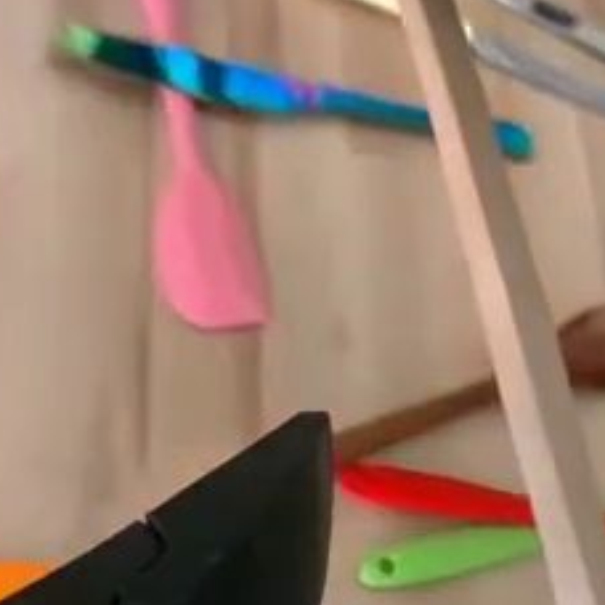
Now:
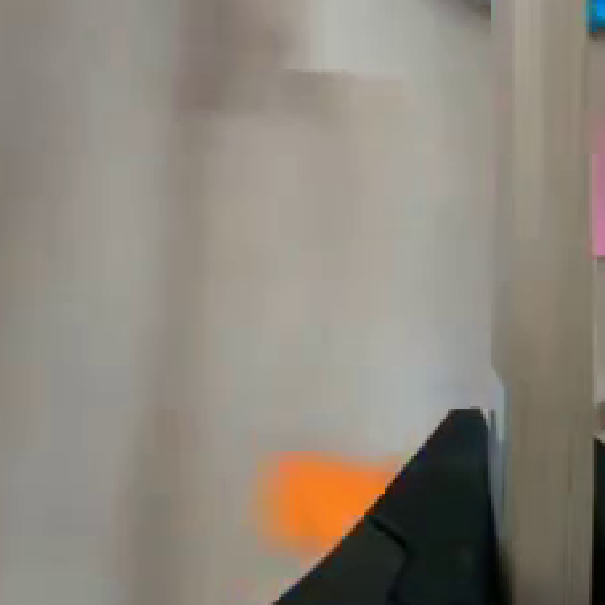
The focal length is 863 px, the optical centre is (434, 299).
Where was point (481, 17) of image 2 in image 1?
[110, 95]
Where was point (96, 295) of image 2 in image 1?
out of view
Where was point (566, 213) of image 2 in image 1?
moved
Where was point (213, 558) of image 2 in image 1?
out of view
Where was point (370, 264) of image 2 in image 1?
out of view
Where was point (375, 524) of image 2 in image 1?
on the gripper
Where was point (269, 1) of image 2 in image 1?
out of view
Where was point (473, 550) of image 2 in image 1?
on the gripper
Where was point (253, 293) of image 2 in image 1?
out of view
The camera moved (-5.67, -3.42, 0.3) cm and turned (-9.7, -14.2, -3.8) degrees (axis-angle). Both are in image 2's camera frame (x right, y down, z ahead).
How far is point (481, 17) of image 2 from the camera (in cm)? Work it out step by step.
Same point in image 1: (110, 95)
Lens distortion: small
With the camera's turn undone = (110, 95) rotated by (9.7, 14.2, 3.8) degrees = (345, -65)
Shift in x = 345 − 481 = -136 px
Pixels from centre = 345 − 434 = -89 px
Depth = (focal length × move right − pixels from centre × move ahead) / shift = (863 × (-5.67) − (-89) × 0.3) / (-136) = (-4893.21 − (-26.7)) / (-136) = -4866.51 / (-136) = 35.8 cm
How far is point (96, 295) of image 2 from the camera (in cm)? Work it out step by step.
Same point in image 1: out of view, so can't triangulate
Depth ≈ 29.9 cm
